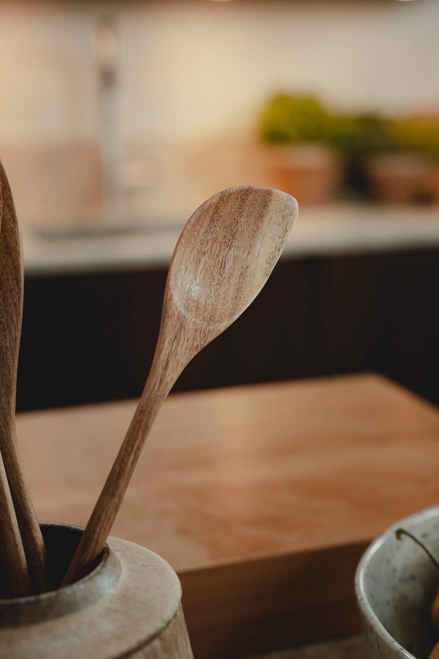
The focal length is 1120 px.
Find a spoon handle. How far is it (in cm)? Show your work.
Pixel: (120, 474)
Opposite edges: (65, 585), (160, 356)
Apparent span = √((160 - 65)² + (585 - 356)²) = 248 px
Physical span ≈ 14.3 cm
Depth = focal length × physical span / apparent span = 1120 × 14.3 / 248 = 64.6 cm
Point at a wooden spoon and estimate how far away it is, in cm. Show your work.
Pixel: (194, 318)
Opposite edges: (62, 582), (260, 190)
Apparent span = √((260 - 62)² + (582 - 190)²) = 439 px
Physical span ≈ 25.7 cm
Depth = focal length × physical span / apparent span = 1120 × 25.7 / 439 = 65.6 cm
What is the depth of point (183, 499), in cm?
79.8
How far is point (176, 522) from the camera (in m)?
0.777
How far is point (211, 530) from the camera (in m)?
0.769
